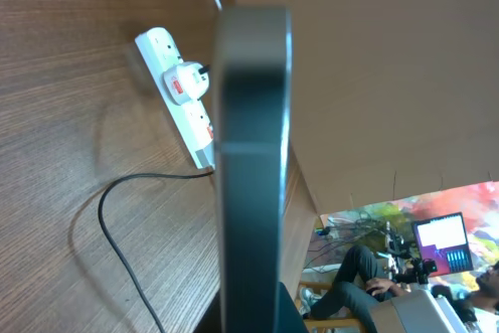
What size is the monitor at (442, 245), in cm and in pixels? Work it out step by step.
True size ≈ 41.3 cm
Edges: (436, 218), (448, 273)
Apparent size = √((448 − 436)² + (273 − 218)²) = 56 px
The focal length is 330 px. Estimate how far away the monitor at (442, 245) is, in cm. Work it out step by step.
Distance = focal length × true size ÷ apparent size = 330 × 41.3 ÷ 56 = 243.4 cm
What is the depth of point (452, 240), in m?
2.312
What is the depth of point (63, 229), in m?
0.300
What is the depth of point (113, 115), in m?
0.379
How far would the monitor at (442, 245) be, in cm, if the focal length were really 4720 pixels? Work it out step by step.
Distance = focal length × true size ÷ apparent size = 4720 × 41.3 ÷ 56 = 3481.0 cm
